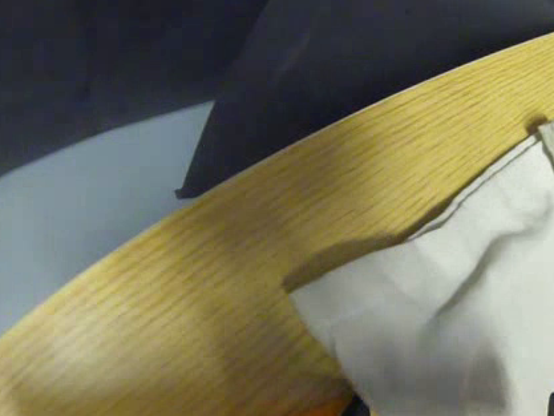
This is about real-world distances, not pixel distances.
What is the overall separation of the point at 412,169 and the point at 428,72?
1.156 feet

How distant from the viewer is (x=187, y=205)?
0.488ft

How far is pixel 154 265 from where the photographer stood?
14.1 cm

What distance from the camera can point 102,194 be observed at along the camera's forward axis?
0.782 metres

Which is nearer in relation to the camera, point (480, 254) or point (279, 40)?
point (480, 254)

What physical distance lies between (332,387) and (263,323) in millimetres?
39

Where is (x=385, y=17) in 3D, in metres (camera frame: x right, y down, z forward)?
(0.100, -0.238, 0.417)

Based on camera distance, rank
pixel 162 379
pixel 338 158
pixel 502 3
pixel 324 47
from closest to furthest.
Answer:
pixel 162 379, pixel 338 158, pixel 502 3, pixel 324 47

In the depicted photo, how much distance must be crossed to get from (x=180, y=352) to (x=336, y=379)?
2.37 inches

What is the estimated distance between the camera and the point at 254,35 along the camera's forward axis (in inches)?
18.56

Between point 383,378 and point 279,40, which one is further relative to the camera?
point 279,40

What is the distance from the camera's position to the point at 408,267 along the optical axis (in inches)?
6.64

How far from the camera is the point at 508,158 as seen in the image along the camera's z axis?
0.680ft

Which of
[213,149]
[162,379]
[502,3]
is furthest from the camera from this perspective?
[213,149]

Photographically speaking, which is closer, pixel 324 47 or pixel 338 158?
pixel 338 158

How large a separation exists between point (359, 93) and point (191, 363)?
1.565ft

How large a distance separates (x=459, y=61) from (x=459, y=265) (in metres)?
0.371

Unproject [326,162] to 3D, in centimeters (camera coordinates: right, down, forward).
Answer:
(1.9, -2.0, 17.0)

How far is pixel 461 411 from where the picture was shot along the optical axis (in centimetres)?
15.5

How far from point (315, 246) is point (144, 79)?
0.509 metres

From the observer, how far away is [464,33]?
409mm

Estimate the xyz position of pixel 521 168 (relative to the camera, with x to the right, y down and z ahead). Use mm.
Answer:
(134, -27, 207)

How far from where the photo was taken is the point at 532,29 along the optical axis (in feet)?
1.241
